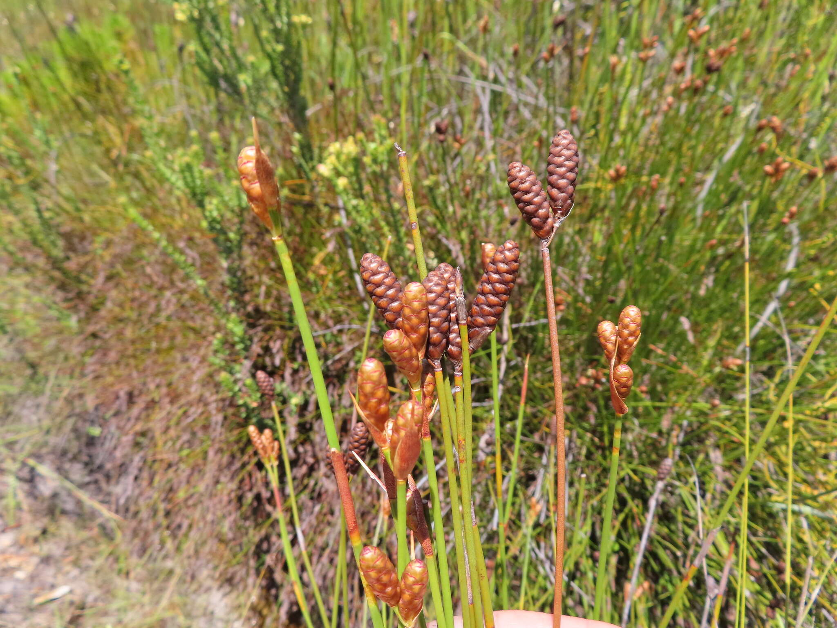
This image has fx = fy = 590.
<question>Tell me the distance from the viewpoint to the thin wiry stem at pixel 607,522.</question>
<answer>The thin wiry stem at pixel 607,522 has a depth from the camera of 0.161 m.</answer>
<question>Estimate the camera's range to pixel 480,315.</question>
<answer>From where the picture was taken, pixel 480,315 is about 0.132 m away.</answer>
